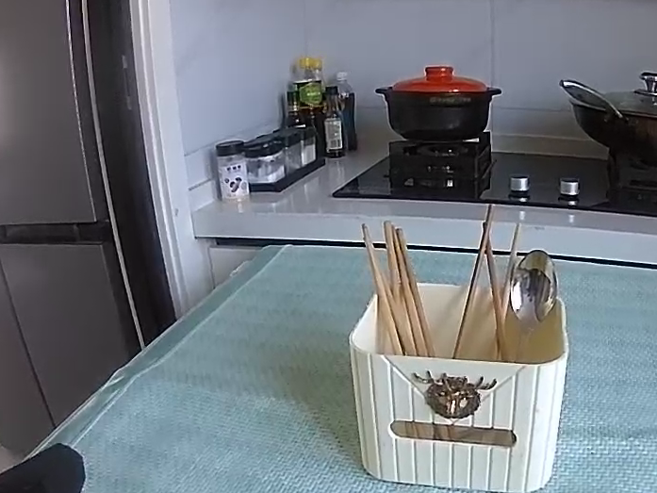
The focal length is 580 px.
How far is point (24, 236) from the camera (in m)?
1.086
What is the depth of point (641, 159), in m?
1.004
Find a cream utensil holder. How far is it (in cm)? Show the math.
Pixel: (459, 423)
Edges: (354, 379), (562, 397)
Size in pixels = sqrt((562 - 354)^2 + (397 - 379)^2) = 209 px
True size: about 15.5 cm
Depth = focal length * true size / size in pixels = 580 * 15.5 / 209 = 43.0 cm
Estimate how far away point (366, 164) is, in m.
1.266
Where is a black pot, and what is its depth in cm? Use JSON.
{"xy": [417, 113], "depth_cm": 107.0}
